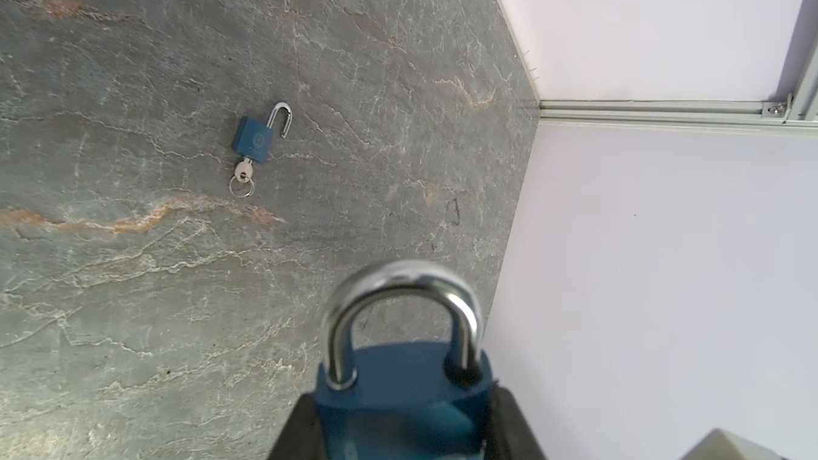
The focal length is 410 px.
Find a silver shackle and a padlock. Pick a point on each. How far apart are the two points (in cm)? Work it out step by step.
Silver shackle: at (389, 279), depth ≈ 7.5 cm
Padlock: at (402, 397), depth ≈ 7.9 cm
Offset across the image ≈ 2.2 cm
Depth offset = 7.9 − 7.5 = 0.4 cm
Total distance = √(offset across the image² + depth offset²) = √(2.2² + 0.4²) = 2.2 cm
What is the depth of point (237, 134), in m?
0.285
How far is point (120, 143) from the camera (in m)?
0.232
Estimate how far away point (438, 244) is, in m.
0.546
